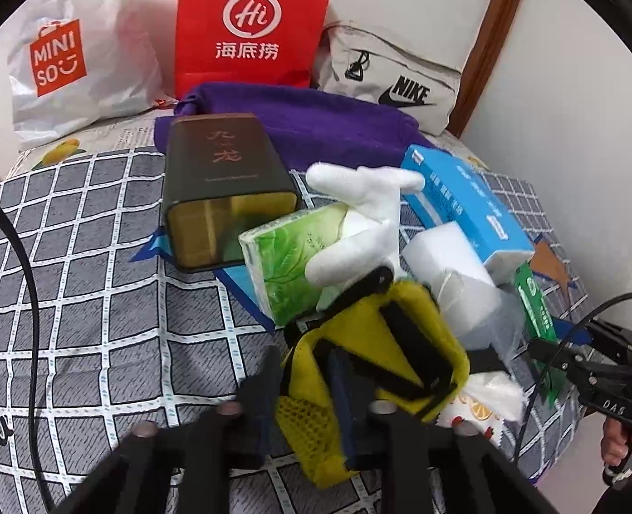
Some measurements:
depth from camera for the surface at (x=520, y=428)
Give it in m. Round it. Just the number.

0.15

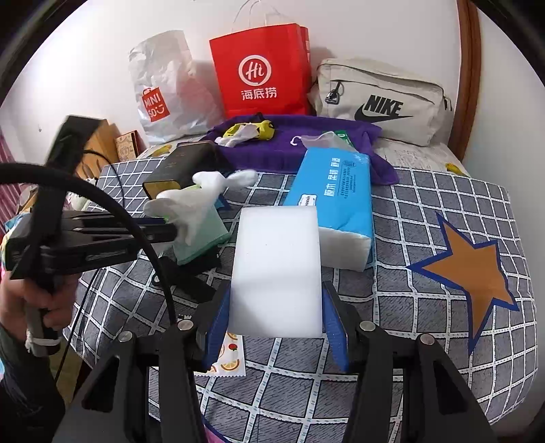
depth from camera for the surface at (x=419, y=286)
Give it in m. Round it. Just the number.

0.17

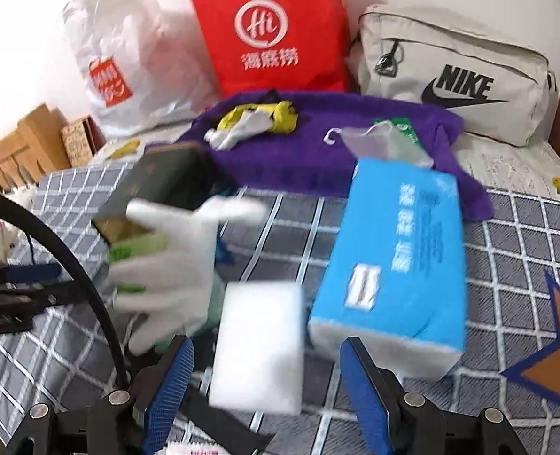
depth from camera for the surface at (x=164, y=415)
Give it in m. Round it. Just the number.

0.07

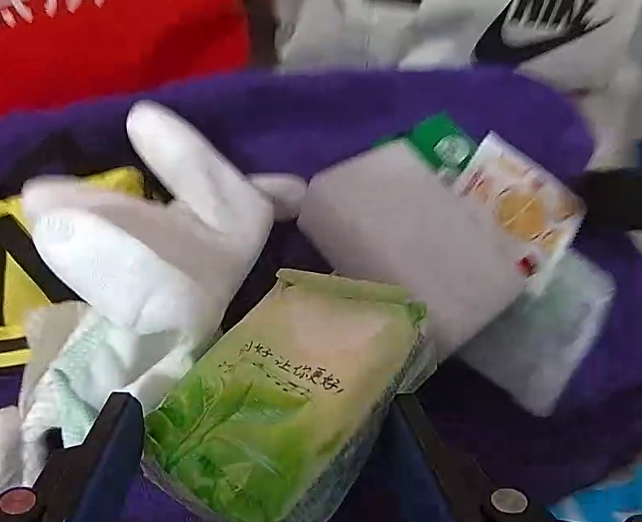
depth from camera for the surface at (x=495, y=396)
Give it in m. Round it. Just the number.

0.18

